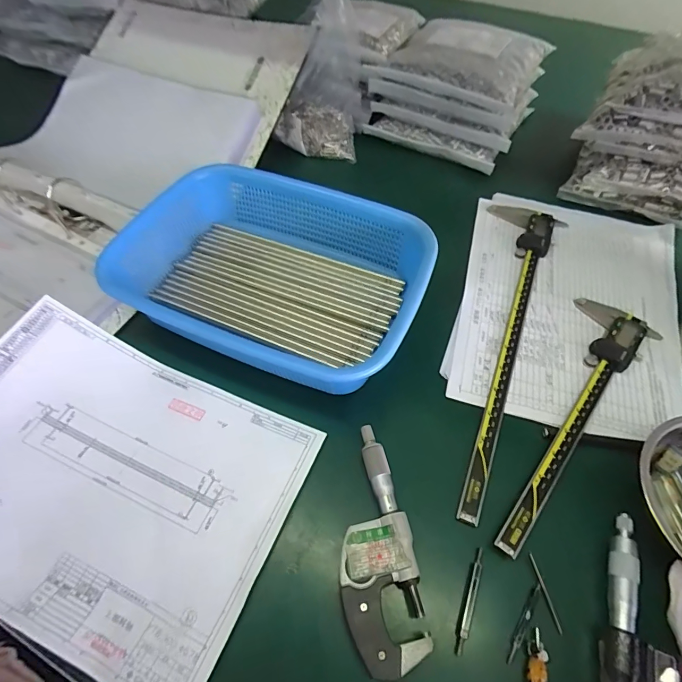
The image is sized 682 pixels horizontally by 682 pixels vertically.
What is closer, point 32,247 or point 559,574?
point 559,574

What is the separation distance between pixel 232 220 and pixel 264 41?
24.9cm

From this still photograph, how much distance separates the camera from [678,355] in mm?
391

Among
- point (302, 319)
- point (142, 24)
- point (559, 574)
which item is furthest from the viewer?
point (142, 24)

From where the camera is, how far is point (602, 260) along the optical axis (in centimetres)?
46.1

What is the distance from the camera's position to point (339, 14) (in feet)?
1.619

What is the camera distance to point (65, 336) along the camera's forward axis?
0.363 metres

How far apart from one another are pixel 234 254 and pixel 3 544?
1.041ft

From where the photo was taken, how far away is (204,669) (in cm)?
26.0

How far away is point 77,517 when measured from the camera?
1.020 ft

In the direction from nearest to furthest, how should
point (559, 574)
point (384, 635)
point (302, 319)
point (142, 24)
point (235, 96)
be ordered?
point (384, 635)
point (559, 574)
point (302, 319)
point (235, 96)
point (142, 24)

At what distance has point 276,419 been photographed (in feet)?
1.172

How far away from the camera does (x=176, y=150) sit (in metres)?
0.569

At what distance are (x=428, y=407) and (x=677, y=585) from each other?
0.679 feet

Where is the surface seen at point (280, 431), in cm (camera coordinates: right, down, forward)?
(-5.3, 7.9, 35.2)

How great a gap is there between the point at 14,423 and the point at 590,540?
1.556 ft

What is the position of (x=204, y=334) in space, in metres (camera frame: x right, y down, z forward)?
(-0.133, -0.006, 0.392)

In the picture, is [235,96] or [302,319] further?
[235,96]

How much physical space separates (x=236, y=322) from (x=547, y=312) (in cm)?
32.3

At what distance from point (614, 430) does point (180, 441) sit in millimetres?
379

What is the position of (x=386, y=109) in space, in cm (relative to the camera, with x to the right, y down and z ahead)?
(6.2, -31.4, 54.7)

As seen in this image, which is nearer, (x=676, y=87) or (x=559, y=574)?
(x=559, y=574)

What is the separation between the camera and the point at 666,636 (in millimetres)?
262
